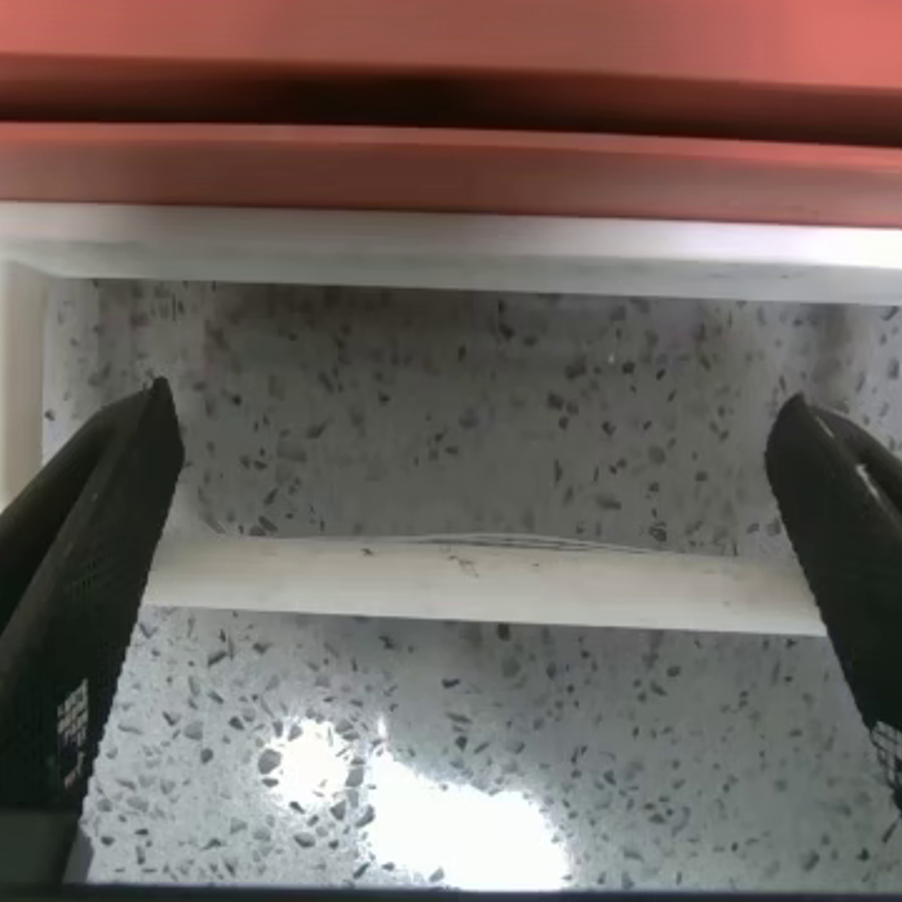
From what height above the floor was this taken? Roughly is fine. 155 millimetres
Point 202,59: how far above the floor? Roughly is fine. 81 millimetres
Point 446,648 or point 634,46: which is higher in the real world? point 634,46
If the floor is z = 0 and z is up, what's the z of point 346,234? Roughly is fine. 53 millimetres
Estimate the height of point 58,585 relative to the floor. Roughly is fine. 72 millimetres
